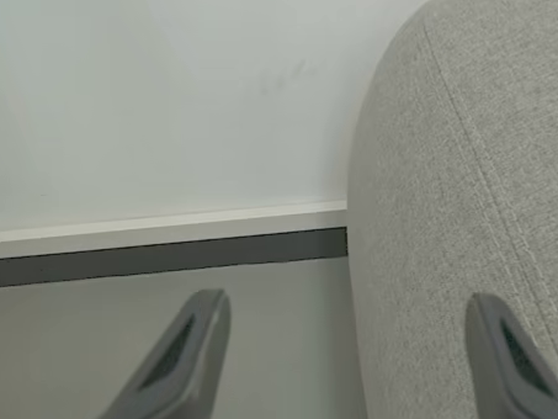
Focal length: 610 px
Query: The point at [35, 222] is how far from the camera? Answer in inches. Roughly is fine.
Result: 24 in
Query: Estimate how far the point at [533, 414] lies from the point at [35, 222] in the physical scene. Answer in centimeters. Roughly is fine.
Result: 61 cm
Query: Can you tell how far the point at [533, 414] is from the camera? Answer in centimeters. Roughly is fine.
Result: 7 cm
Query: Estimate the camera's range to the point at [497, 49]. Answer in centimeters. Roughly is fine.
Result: 26 cm
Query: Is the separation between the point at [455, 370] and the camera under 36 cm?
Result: yes
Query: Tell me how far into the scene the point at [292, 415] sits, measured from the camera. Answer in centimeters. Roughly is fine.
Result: 51 cm
